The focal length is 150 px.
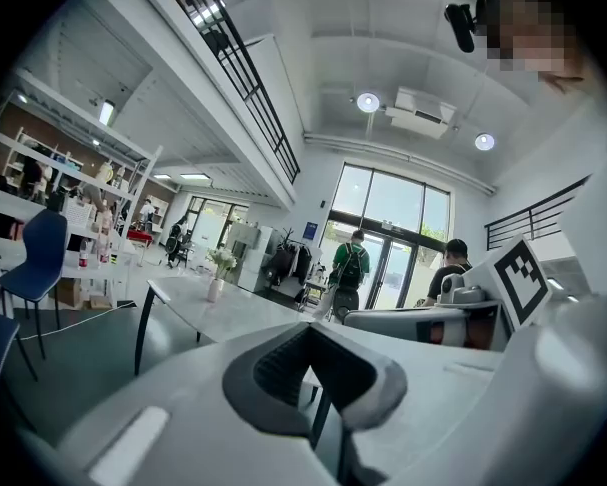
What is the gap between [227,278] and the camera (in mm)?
3661

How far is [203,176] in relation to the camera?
10.072ft

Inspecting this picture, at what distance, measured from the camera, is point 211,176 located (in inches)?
149.91

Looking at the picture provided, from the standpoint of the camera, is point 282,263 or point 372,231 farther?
point 372,231

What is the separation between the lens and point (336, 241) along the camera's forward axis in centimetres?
399.7

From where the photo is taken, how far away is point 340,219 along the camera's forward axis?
13.168 ft

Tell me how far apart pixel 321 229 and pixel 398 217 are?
214.3cm

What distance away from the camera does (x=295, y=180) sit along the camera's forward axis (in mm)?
4301

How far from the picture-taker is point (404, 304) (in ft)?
10.596

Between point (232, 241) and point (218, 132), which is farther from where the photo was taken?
point (232, 241)

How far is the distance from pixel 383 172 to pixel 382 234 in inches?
76.78

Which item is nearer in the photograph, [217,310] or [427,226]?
[217,310]

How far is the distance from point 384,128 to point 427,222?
9.825 feet

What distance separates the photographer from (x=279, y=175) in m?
2.995

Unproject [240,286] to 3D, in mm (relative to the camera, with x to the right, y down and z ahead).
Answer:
(-1555, 1066, 3498)

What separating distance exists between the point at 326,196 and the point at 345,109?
266.2cm

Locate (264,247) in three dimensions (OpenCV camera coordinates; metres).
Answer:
(-0.970, 0.111, 3.702)

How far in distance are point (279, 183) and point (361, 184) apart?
7.907 feet

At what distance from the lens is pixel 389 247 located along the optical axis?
141.47 inches

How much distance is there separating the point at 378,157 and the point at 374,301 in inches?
157.06

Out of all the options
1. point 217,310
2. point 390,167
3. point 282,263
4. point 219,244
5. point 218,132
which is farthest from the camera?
point 219,244

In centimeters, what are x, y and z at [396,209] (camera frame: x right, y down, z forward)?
(255.1, -93.9, 372.4)

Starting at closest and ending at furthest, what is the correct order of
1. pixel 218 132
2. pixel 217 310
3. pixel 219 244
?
pixel 217 310
pixel 218 132
pixel 219 244
